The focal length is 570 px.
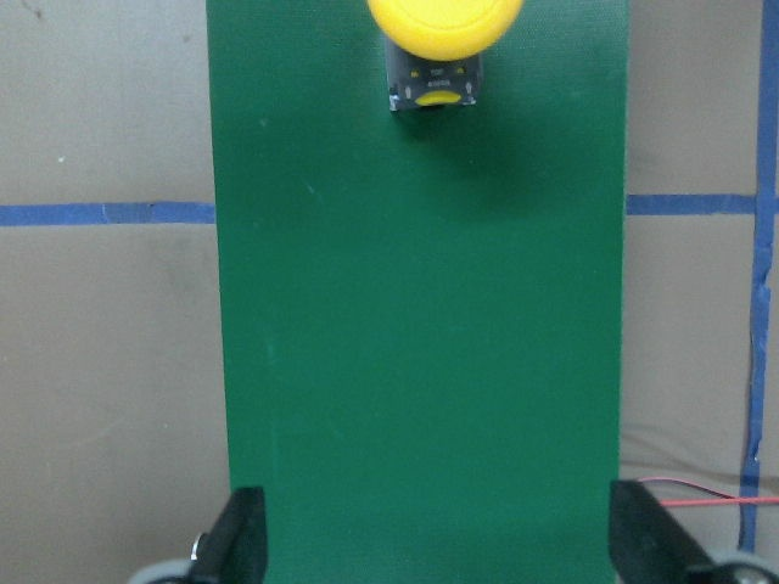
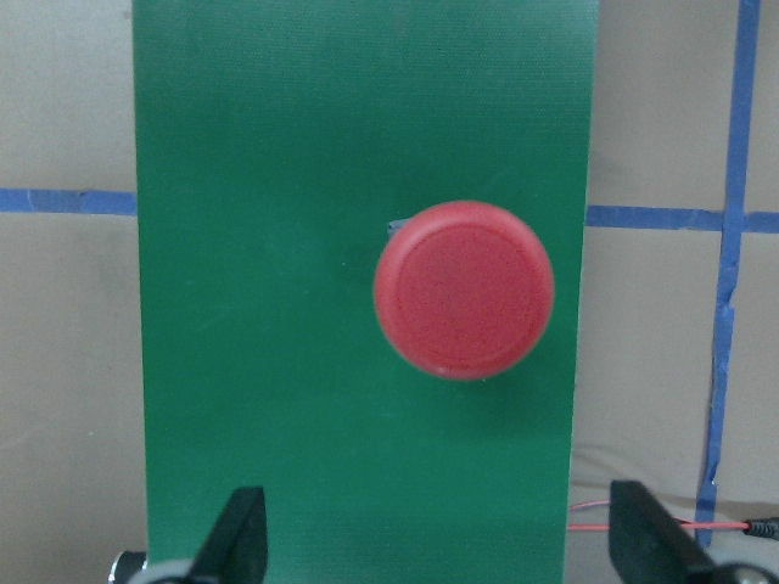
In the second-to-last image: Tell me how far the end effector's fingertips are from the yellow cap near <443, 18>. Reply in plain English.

Distance from the fingertips to the yellow cap near <443, 18>: 4.9 inches.

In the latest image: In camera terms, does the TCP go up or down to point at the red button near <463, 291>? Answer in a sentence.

In the camera picture, the vertical way to aim at the red button near <463, 291> is up.

